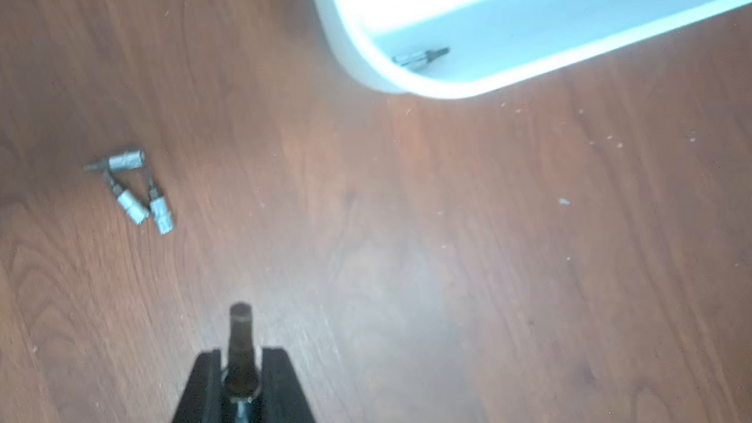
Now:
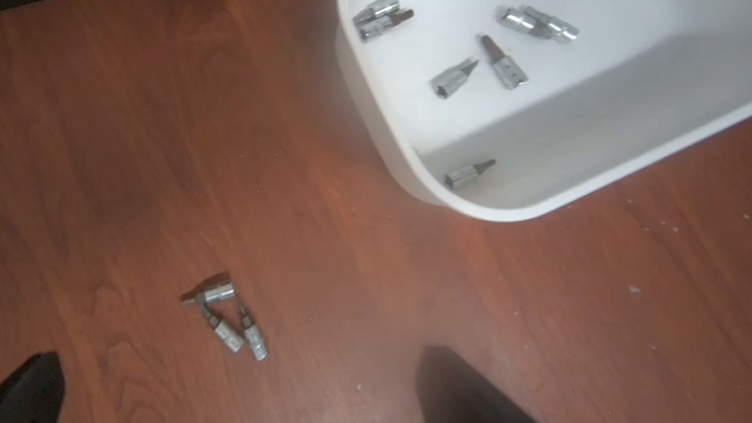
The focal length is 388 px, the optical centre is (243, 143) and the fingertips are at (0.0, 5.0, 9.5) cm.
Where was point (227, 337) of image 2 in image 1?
[130, 207]
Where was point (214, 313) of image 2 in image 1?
[118, 182]
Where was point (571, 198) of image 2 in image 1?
[521, 78]
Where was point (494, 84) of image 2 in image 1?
out of view
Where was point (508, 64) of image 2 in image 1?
out of view
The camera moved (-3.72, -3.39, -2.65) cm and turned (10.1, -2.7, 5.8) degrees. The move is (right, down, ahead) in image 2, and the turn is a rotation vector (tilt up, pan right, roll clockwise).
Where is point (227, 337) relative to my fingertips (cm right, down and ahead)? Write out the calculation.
In image 1: (130, 207)
Lens distortion: small
Corrected for the turn = (130, 207) rotated by (-10.1, 2.7, -5.8) degrees = (155, 290)
Shift in x = 155 - 227 = -72 px
Pixels from centre = 155 - 243 = -88 px
Depth = (focal length * move right - pixels from centre * move ahead) / shift = (388 * (-3.72) - (-88) * (-2.65)) / (-72) = (-1443.36 - 233.2) / (-72) = -1676.56 / (-72) = 23.3 cm
Right of the camera: about -1.0 cm
Down from the camera: about 10.8 cm
From the fingertips = (right, down, depth) - fingertips = (-1.0, 10.8, 23.3) - (0.0, 5.0, 9.5) = (-1.0, 5.8, 13.8) cm
Would closing now pinch that exact spot? no
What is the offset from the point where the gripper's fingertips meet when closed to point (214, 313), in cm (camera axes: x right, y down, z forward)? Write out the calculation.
In image 1: (118, 182)
Lens distortion: small
Corrected for the turn = (118, 182) rotated by (-10.1, 2.7, -5.8) degrees = (142, 264)
Shift in x = 142 - 214 = -72 px
Pixels from centre = 142 - 243 = -101 px
Depth = (focal length * move right - pixels from centre * move ahead) / shift = (388 * (-3.72) - (-101) * (-2.65)) / (-72) = (-1443.36 - 267.65) / (-72) = -1711.01 / (-72) = 23.8 cm
Right of the camera: about -1.8 cm
Down from the camera: about 9.8 cm
From the fingertips = (right, down, depth) - fingertips = (-1.8, 9.8, 23.8) - (0.0, 5.0, 9.5) = (-1.8, 4.8, 14.3) cm
Would closing now pinch that exact spot? no
